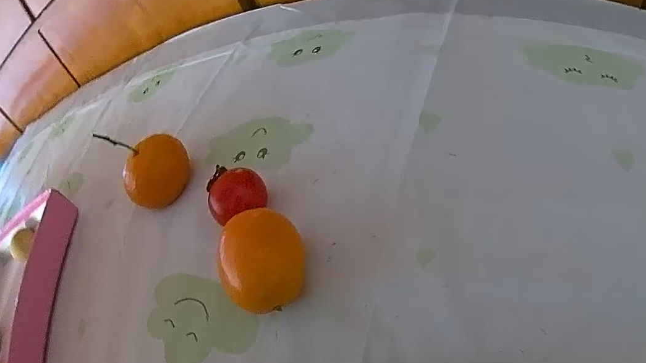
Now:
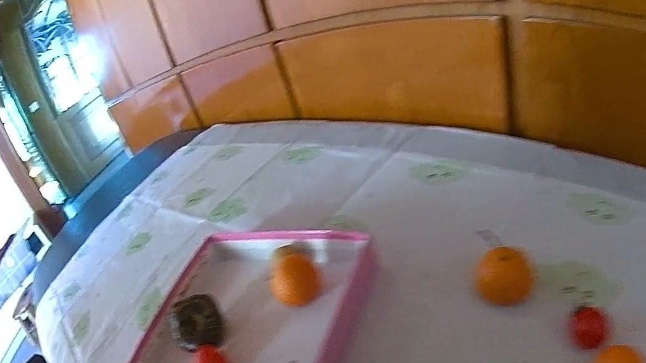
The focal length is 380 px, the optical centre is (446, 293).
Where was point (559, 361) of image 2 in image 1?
[209, 258]
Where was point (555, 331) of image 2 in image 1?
[210, 219]
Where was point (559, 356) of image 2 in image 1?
[210, 251]
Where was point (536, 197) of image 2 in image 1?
[235, 64]
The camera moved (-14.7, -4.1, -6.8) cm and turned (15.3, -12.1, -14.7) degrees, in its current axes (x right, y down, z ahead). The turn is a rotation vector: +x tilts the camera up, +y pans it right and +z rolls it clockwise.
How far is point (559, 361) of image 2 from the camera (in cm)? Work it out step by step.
Same point in image 1: (209, 258)
Lens distortion: too large to triangulate
Depth by eye: about 23.9 cm
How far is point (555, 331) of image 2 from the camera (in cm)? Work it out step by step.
Same point in image 1: (210, 219)
Lens distortion: too large to triangulate
Depth by eye: about 25.3 cm
